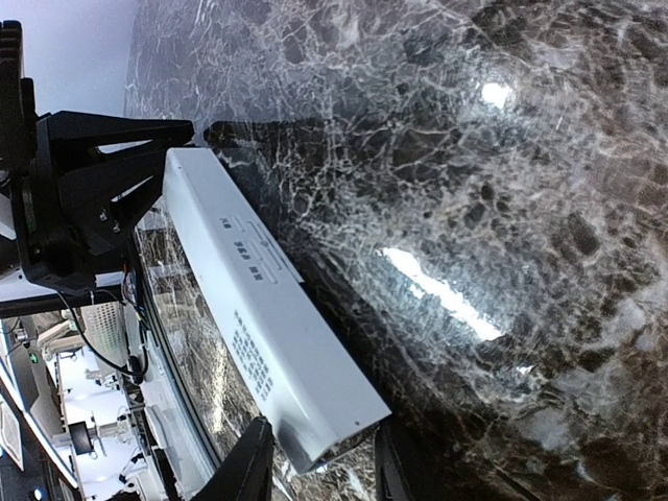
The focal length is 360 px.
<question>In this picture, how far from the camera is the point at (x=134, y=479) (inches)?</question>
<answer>31.6 in</answer>
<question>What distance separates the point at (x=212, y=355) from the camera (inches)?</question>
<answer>8.7 in</answer>
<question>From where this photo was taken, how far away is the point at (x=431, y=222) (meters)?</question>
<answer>0.077 m</answer>
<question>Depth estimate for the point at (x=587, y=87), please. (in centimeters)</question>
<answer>4.5 cm</answer>
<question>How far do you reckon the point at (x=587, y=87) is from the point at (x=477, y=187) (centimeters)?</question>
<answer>3.0 cm</answer>
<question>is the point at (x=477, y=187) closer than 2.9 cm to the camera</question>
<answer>no</answer>
